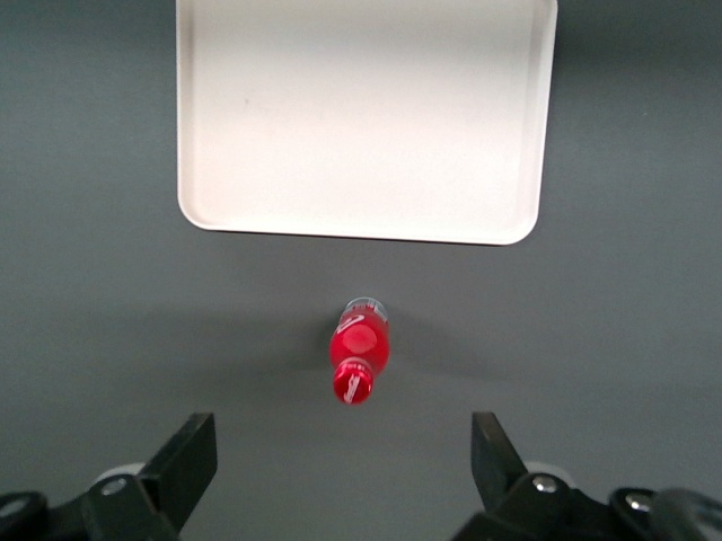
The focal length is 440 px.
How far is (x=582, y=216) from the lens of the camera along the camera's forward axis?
0.445 metres

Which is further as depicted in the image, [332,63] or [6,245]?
[6,245]

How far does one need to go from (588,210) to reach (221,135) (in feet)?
1.258

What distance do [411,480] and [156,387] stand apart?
307 millimetres

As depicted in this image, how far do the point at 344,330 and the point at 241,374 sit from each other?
182 millimetres

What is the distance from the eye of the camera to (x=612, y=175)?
1.439ft

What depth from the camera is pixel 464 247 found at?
1.487ft

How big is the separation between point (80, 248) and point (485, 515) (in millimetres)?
511

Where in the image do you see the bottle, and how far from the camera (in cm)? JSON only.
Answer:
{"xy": [361, 352], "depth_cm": 33.3}

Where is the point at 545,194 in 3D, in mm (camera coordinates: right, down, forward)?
(183, -79, 443)

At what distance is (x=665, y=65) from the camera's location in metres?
0.422

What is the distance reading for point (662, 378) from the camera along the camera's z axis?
18.43 inches

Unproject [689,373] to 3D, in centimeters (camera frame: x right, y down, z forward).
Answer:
(35.1, 11.1, 46.6)

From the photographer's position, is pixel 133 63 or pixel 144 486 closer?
pixel 144 486

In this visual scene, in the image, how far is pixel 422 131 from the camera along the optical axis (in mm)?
437

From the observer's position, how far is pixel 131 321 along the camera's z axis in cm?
47.4

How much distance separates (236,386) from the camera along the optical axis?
481mm

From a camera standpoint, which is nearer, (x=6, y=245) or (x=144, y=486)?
(x=144, y=486)
